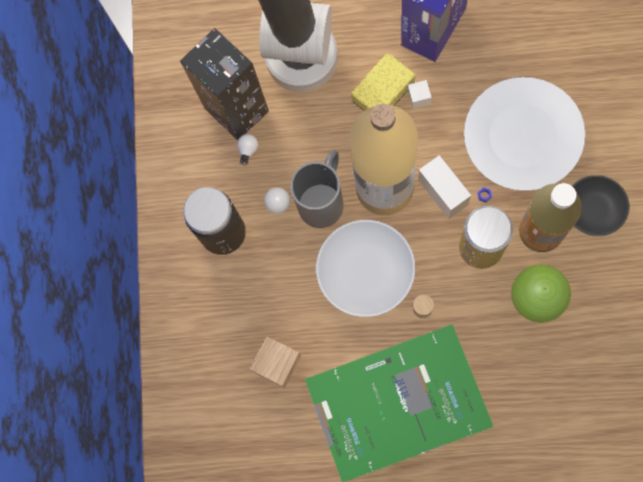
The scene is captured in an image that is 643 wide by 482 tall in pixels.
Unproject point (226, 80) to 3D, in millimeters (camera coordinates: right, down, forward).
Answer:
(-131, -221, 1341)

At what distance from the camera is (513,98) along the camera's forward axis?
1.494m

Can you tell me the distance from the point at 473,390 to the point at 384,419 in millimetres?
135

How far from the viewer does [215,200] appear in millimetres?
1354

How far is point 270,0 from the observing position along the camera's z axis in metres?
1.223

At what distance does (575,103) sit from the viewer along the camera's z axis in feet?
4.902

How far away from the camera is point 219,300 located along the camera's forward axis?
1463 millimetres

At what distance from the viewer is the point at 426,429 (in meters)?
1.379

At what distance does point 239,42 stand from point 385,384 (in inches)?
23.29

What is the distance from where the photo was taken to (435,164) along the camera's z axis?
1431 millimetres

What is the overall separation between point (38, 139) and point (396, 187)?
51.2cm

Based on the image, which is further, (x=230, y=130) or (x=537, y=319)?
(x=230, y=130)

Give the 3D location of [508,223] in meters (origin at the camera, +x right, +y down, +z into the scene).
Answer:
(0.256, -0.024, 1.334)

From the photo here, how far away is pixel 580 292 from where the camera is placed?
1428 millimetres

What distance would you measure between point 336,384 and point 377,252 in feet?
0.680

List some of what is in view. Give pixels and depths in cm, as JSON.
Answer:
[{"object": "bowl", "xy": [365, 268], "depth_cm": 145.4}, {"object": "mug", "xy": [318, 191], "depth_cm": 148.7}, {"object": "cylinder", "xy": [423, 306], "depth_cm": 140.4}]
